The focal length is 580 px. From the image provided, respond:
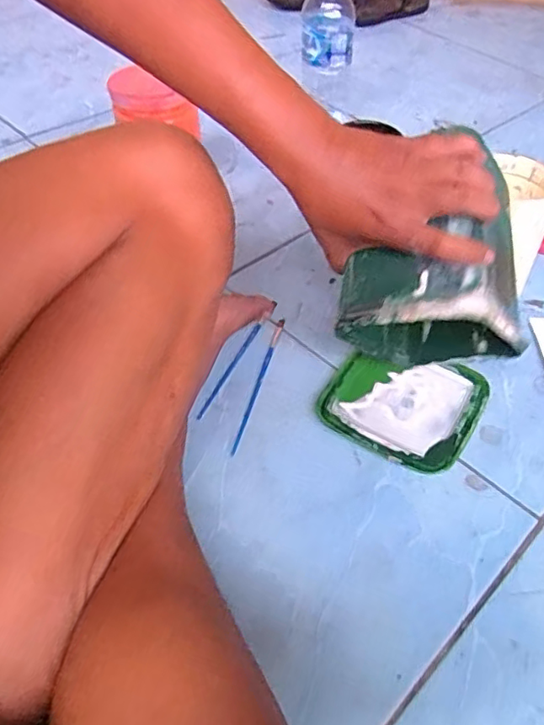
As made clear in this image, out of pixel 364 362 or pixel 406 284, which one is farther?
pixel 364 362

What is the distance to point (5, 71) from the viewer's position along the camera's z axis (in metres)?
0.97

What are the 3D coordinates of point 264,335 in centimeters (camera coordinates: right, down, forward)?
(-0.6, -2.5, 58.0)

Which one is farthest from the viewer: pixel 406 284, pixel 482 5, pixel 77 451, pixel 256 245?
pixel 482 5

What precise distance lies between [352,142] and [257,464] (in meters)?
0.26

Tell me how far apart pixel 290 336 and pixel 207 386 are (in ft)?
0.34

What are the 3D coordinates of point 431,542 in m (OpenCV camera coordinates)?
(0.122, 0.139, 0.429)

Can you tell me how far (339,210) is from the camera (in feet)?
1.29

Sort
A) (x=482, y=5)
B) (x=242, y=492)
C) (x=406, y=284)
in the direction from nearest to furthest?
(x=406, y=284) < (x=242, y=492) < (x=482, y=5)

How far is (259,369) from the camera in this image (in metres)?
0.55

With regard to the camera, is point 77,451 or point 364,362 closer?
point 77,451

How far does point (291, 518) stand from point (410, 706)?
0.15 metres

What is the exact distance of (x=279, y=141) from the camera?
38.5cm

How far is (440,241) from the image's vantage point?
371 mm

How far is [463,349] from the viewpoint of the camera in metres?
0.49

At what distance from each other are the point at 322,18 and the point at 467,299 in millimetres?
510

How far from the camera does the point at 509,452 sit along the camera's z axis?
47.7 centimetres

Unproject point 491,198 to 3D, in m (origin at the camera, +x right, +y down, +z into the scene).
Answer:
(0.149, -0.111, 0.379)

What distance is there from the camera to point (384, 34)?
1.11 m

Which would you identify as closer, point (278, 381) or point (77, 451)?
point (77, 451)

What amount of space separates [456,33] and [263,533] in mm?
1135

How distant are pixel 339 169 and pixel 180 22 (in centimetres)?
12.4

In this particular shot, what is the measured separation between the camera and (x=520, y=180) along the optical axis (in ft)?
1.86
